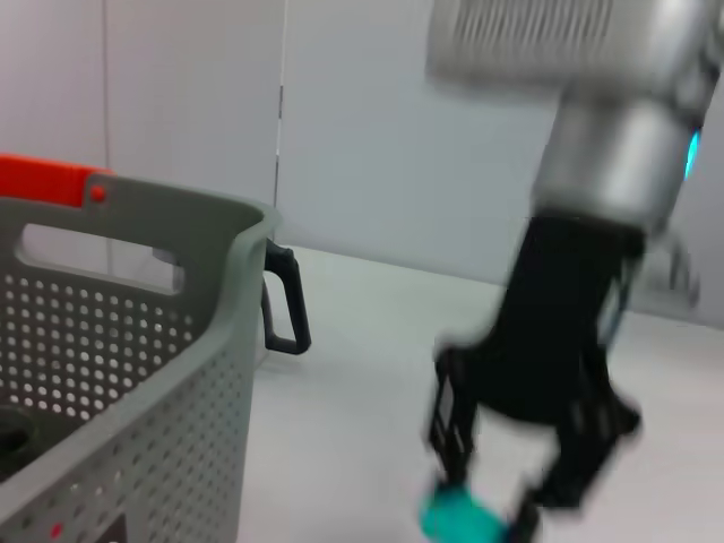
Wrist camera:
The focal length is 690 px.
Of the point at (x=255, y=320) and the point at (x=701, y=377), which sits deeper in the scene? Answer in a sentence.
The point at (x=701, y=377) is further away.
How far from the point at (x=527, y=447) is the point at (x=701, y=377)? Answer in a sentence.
They're about 27.6 centimeters apart.
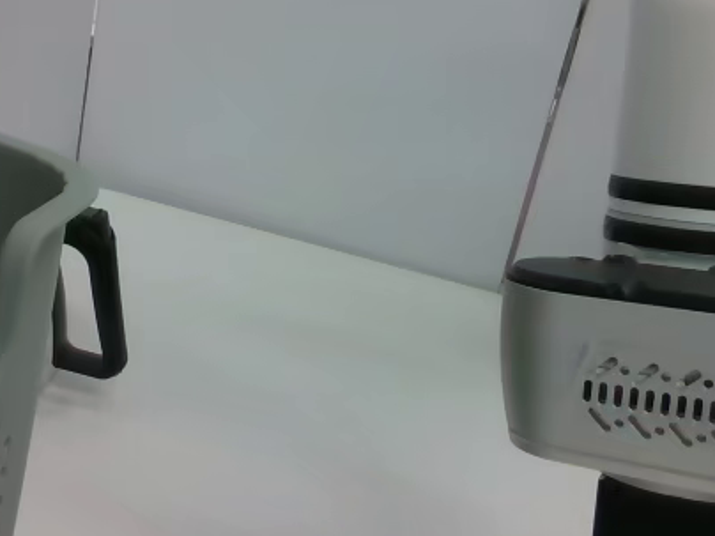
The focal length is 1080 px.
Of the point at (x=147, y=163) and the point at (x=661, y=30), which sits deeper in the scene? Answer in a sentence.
The point at (x=147, y=163) is further away.
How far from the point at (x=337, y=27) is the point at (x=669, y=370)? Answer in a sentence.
They're about 62.1 centimeters apart.
